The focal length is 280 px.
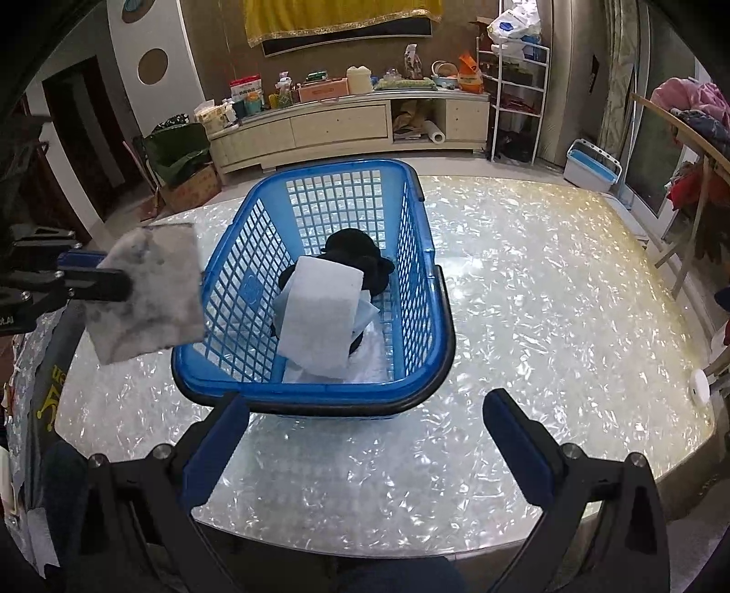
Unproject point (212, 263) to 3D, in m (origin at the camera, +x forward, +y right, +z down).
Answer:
(0.209, -0.131, -0.040)

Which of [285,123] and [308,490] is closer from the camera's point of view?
[308,490]

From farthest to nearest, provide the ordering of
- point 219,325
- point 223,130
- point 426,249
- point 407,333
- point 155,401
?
point 223,130 → point 155,401 → point 407,333 → point 219,325 → point 426,249

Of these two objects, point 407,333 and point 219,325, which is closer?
point 219,325

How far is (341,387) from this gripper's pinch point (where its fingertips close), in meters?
0.02

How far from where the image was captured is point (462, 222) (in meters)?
0.41

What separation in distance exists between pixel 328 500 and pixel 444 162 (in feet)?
5.42

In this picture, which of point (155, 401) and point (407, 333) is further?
point (155, 401)

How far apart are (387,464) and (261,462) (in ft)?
0.41

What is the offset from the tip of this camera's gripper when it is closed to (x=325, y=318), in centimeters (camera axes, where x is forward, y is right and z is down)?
(8.8, -3.4, -3.1)

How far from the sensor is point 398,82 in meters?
1.14

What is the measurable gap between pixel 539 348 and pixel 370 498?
0.777 feet

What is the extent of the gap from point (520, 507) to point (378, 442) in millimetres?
155

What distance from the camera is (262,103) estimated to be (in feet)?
3.98

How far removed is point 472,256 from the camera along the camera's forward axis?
363mm

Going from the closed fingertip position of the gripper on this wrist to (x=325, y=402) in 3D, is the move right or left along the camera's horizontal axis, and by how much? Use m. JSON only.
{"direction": "left", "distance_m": 0.022}

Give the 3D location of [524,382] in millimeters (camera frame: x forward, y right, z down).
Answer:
(252, 164, 74)

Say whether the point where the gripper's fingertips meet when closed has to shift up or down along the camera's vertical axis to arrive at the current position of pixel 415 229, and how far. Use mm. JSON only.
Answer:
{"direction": "up", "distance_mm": 100}

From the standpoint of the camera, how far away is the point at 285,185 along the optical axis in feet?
0.97

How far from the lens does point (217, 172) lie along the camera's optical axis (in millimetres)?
1477

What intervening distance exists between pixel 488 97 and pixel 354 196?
1526 mm

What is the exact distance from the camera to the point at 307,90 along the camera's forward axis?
3.700 ft

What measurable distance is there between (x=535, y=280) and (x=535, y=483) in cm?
33.4

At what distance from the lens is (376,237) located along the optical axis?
13.78 inches

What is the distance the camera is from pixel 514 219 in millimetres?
406

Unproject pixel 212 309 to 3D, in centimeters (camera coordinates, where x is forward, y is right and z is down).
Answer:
(20.5, -12.7, -0.1)

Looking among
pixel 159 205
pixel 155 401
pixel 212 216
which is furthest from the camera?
pixel 159 205
